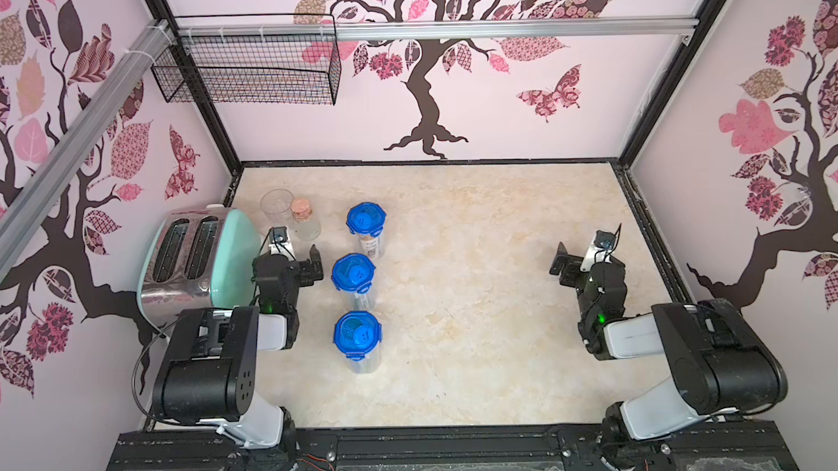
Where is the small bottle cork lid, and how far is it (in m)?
(301, 209), 0.991 m
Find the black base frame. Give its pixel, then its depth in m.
(549, 454), 0.764 m
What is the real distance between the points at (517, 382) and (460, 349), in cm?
13.1
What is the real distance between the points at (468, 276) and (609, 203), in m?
0.47
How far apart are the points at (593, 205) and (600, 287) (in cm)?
48.0
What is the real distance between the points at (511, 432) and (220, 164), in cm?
102.7
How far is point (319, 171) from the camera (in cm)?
123.1
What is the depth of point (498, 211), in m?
1.13
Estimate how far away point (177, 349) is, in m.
0.48
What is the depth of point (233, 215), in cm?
89.5
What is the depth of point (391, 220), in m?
1.11
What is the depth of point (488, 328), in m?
0.92
